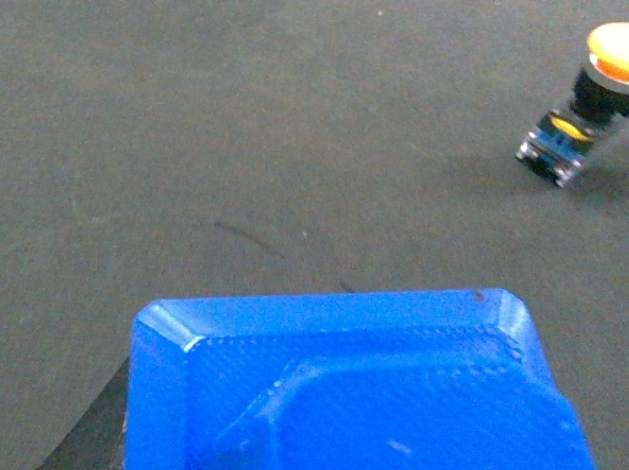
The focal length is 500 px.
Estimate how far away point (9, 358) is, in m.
0.217
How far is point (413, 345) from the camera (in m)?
0.068
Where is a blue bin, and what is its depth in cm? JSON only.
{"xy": [406, 403], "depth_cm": 5.9}
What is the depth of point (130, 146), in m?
0.304
